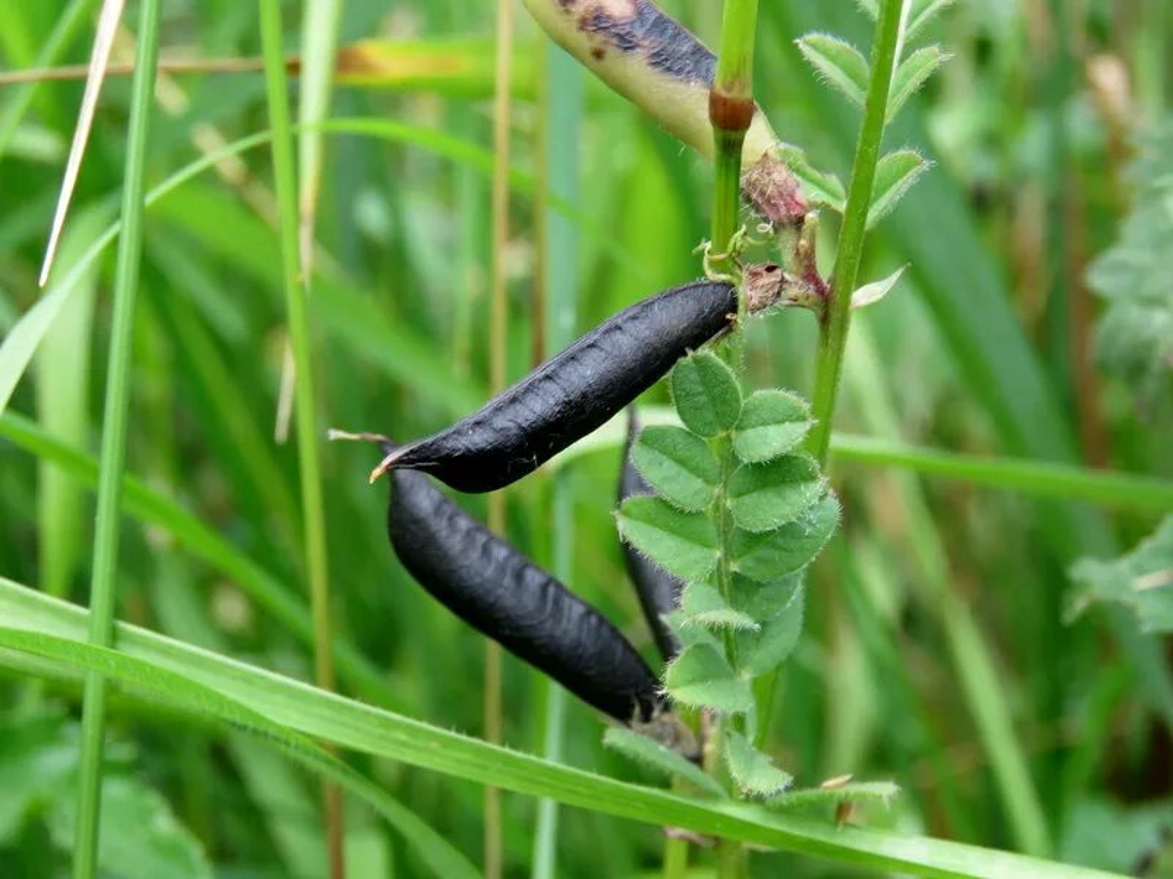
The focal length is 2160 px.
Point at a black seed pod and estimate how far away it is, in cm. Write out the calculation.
Position in the image: (579, 387)
Endpoints: (371, 478), (776, 267)
Size in pixels = √((776 - 371)² + (478 - 267)²) = 457 px
Real size ≈ 3.2 cm
Depth = focal length · real size / size in pixels = 2160 · 3.2 / 457 = 15.1 cm
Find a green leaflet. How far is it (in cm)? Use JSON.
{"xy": [785, 544], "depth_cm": 16.5}
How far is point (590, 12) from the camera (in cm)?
16.4
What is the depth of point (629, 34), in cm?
16.4
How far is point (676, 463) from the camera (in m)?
0.164
